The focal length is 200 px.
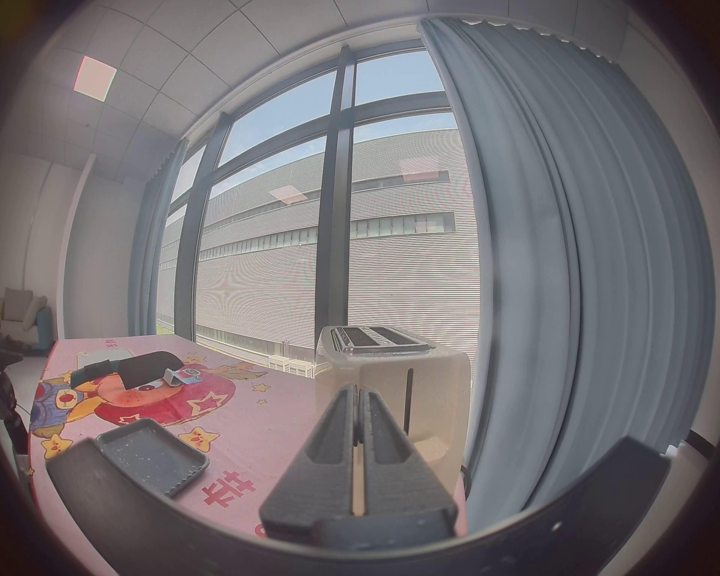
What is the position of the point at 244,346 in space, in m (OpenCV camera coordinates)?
(-0.650, 0.330, 0.980)

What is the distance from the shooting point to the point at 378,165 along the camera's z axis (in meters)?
0.735

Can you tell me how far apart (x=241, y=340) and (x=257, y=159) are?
1.108 meters

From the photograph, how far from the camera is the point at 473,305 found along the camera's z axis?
0.602 meters

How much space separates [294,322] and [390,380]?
798 mm

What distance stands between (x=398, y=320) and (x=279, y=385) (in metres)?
0.462

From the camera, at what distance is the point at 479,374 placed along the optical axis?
16.20 inches

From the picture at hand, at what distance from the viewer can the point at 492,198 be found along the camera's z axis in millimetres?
429

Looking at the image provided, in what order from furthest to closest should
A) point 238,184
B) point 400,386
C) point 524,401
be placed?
point 238,184 → point 524,401 → point 400,386

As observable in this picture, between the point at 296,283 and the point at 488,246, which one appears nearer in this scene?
the point at 488,246

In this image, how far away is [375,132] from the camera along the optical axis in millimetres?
742

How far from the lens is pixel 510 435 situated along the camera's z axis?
32.0 cm

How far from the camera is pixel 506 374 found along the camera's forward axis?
14.37 inches

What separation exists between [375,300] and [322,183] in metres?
0.518

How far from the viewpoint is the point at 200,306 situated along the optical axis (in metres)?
1.186

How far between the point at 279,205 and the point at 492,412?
45.82 inches

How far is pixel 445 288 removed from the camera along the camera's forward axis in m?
0.640

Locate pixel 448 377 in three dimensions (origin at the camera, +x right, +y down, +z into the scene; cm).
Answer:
(6.4, 6.4, 12.5)

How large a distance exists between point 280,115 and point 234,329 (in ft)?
4.673

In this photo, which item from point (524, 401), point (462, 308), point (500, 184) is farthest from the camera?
point (462, 308)

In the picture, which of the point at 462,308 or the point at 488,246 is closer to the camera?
the point at 488,246

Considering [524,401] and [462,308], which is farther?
[462,308]

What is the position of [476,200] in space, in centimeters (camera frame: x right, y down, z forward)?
(32.3, -24.1, 45.7)
